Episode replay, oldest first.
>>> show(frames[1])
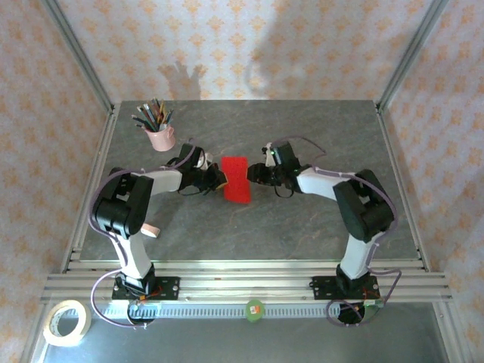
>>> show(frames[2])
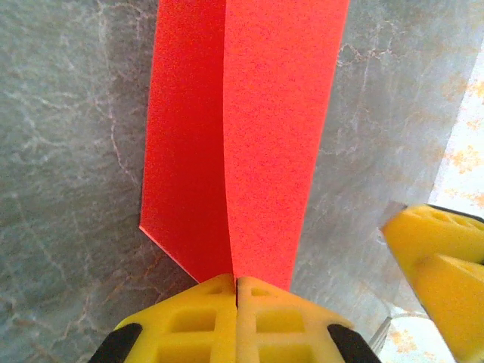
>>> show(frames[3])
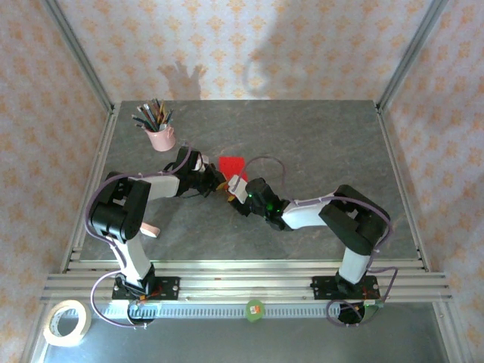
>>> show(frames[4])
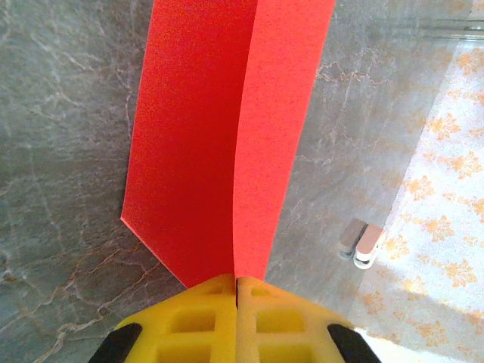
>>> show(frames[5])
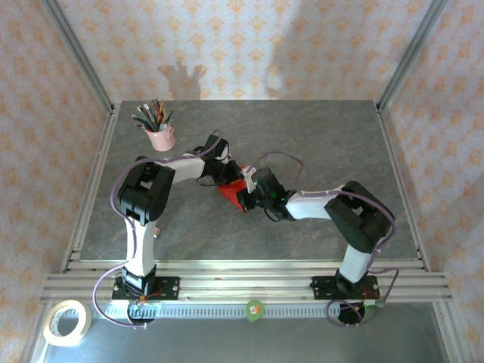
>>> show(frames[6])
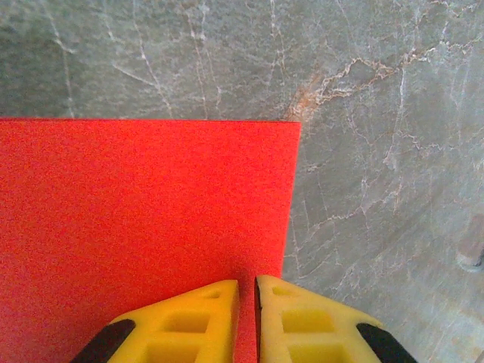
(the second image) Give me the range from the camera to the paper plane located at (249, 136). 4.6 in
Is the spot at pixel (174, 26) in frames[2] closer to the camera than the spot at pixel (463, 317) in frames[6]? yep
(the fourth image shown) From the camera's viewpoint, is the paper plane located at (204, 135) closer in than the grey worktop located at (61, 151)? nope
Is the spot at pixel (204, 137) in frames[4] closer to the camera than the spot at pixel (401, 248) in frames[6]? yep
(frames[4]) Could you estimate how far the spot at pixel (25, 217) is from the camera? 2.8 in
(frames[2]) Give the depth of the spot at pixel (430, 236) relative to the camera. 6.2 in
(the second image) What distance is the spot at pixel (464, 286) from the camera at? 4.4 in
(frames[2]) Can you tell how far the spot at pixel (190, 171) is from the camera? 3.9 in
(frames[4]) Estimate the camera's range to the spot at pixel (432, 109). 25.5 in
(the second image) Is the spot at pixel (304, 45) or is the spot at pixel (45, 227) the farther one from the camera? the spot at pixel (304, 45)
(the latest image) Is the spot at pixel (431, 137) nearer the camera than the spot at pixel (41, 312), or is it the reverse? the spot at pixel (41, 312)
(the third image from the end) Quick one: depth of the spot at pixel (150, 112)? 3.3 in
